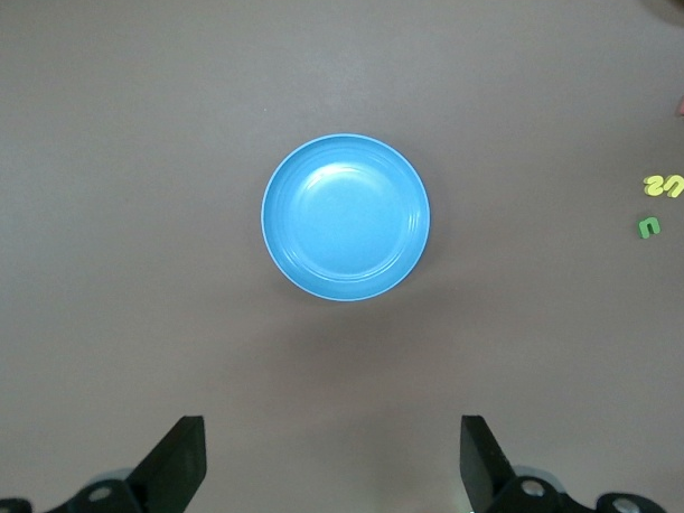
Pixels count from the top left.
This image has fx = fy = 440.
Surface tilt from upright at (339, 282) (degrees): 66
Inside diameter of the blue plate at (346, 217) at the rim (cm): 18.5
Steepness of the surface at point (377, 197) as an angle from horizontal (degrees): 2
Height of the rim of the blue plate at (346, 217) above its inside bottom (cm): 1.7
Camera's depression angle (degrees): 78
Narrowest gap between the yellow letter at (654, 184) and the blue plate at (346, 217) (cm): 26.9
